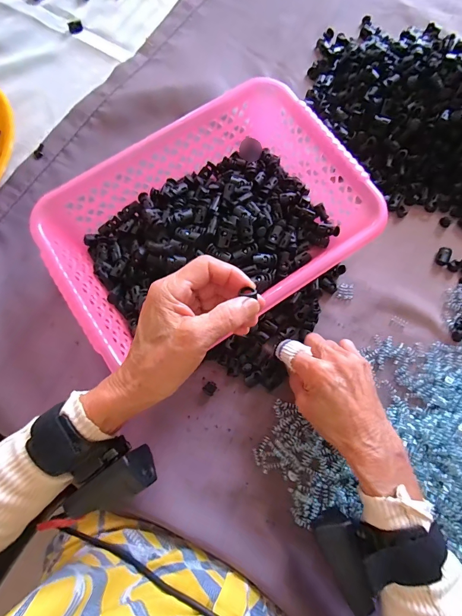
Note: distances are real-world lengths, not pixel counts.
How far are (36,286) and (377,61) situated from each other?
1.619 ft

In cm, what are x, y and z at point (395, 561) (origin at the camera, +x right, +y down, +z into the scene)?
(12.2, 18.9, 25.3)

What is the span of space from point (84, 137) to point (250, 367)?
361 mm

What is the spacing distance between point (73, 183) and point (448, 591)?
18.17 inches

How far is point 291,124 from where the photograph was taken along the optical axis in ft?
1.236

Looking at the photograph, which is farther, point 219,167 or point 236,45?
point 236,45

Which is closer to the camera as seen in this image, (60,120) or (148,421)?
(148,421)

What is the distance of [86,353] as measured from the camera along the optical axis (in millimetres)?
371

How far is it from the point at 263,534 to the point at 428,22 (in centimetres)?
68.0

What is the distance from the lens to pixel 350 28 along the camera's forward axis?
482 mm

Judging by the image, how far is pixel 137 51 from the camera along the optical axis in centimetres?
47.4

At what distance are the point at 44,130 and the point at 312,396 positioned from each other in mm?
460

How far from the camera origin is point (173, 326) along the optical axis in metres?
0.231

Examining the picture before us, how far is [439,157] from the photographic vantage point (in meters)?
0.400

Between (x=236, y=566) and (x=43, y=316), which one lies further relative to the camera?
(x=43, y=316)

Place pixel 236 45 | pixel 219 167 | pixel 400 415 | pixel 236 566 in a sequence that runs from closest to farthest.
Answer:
1. pixel 236 566
2. pixel 400 415
3. pixel 219 167
4. pixel 236 45

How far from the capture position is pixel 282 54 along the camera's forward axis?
0.478 metres

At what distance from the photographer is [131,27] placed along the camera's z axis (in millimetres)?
485

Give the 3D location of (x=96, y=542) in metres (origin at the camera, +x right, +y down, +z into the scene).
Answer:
(-0.125, 0.218, 0.316)

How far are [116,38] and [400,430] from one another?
620mm

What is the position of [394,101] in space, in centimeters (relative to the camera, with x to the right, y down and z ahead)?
(19.4, -24.4, 40.3)

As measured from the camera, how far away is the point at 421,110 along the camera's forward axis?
0.395 meters

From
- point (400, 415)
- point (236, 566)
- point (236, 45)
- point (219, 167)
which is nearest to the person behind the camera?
point (236, 566)
